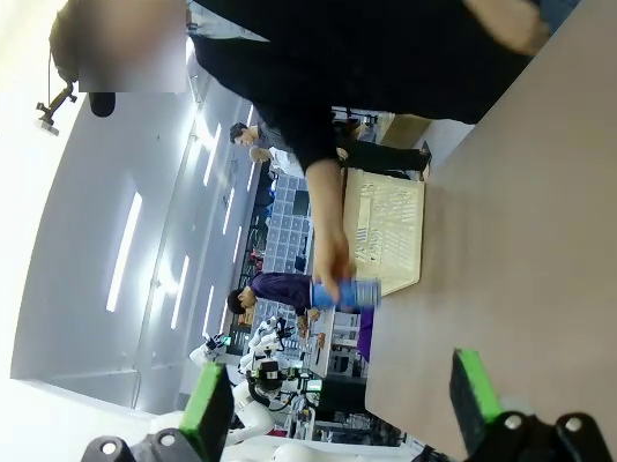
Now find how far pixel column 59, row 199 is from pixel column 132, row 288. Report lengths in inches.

roughly 55.4 in

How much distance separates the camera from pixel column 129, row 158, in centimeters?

roughly 296.2 cm

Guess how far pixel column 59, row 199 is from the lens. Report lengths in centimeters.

roughly 214.5 cm

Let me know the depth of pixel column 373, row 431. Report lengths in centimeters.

roughly 311.6 cm

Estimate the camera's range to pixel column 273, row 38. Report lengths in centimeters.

roughly 66.6 cm

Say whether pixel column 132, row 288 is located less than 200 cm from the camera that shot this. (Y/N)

N

